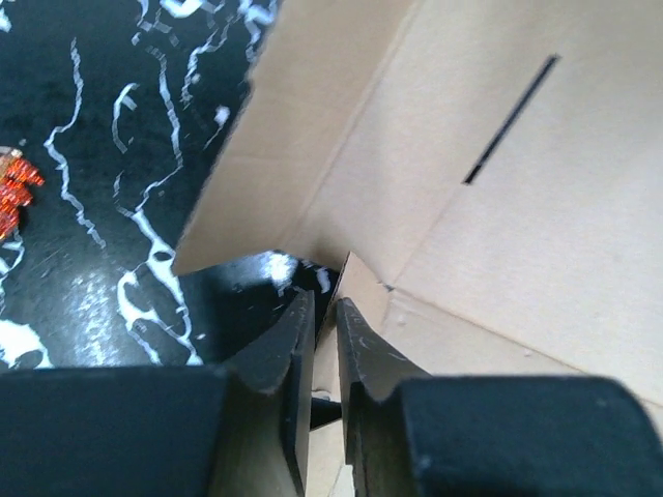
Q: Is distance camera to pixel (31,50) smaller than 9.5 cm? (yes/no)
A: no
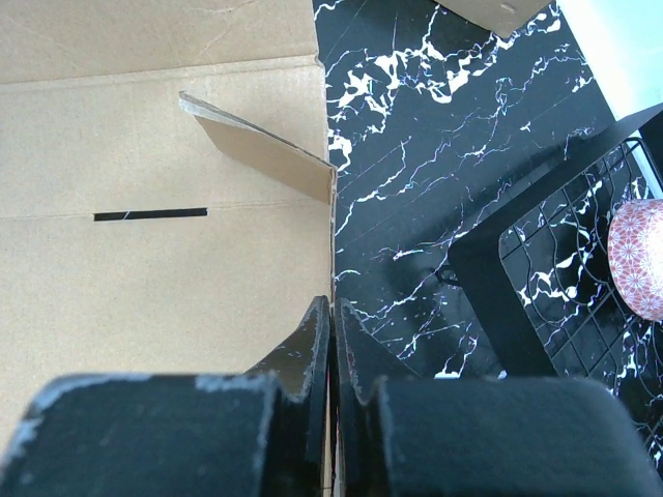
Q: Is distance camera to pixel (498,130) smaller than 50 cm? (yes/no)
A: yes
